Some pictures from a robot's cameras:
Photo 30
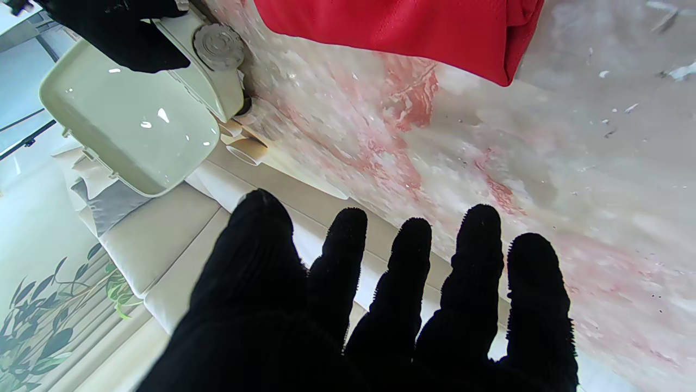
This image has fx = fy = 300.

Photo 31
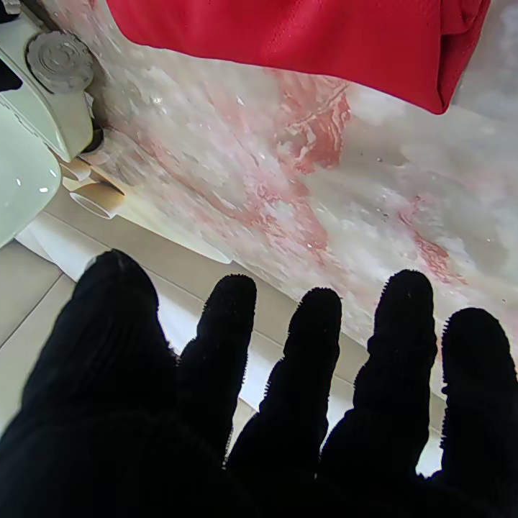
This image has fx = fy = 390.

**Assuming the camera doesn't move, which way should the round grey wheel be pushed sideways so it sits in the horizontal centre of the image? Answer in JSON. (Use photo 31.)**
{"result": "right"}

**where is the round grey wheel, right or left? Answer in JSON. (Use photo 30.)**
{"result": "left"}

